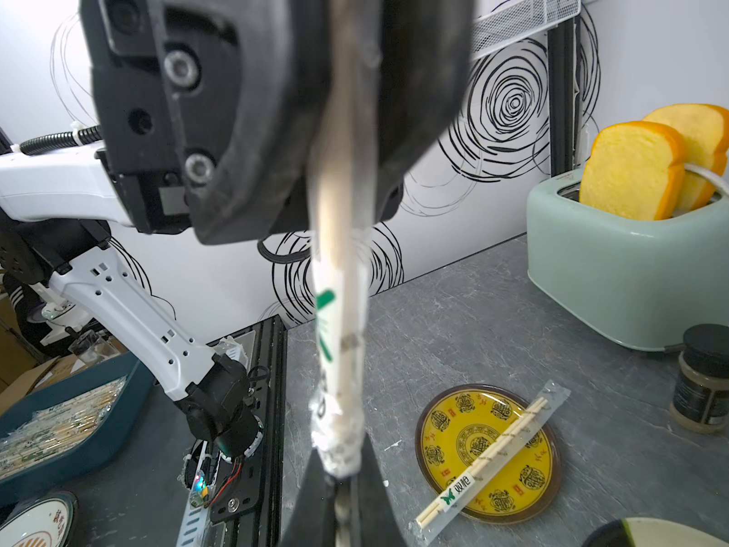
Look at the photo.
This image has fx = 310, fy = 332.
### Is distance camera to the yellow plate located at x=526, y=487 smaller than 25 cm?
No

### Is the distance from the camera to point x=218, y=498 smaller than the distance from the camera to point x=613, y=502?
No

### For this image, determine the depth of point x=394, y=470. Tell me briefly.
Around 38.2 cm.

### Which one is farther, camera-wise: point x=443, y=270 or point x=516, y=481? Answer in a sentence.
My answer is point x=443, y=270.

### How much is the distance from the yellow plate located at x=526, y=487 to point x=10, y=77? Tell me briefly.
~91.0 cm

### Need depth of point x=10, y=77 from the camera. Tell me briefly.
Depth: 45.3 cm.

### Checking: how far is point x=52, y=204 from point x=613, y=502? Tell me briefly.
Around 56.3 cm, point to point.

### If you stretched a string from point x=443, y=270 straight to point x=218, y=498, how long would it be? Answer in a sentence.
It comes to 55.1 cm.

